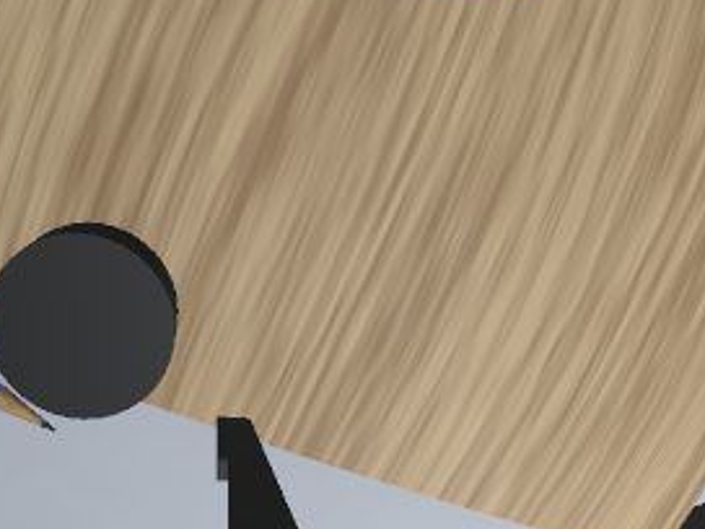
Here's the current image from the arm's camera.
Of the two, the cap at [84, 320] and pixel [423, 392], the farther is pixel [423, 392].
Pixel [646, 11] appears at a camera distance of 17.6 cm.
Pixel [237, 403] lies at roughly 17.3 cm from the camera.
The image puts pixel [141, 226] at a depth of 15.7 cm.
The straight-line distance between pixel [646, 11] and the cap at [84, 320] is 18.6 cm.
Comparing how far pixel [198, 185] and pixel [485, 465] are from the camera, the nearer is pixel [198, 185].
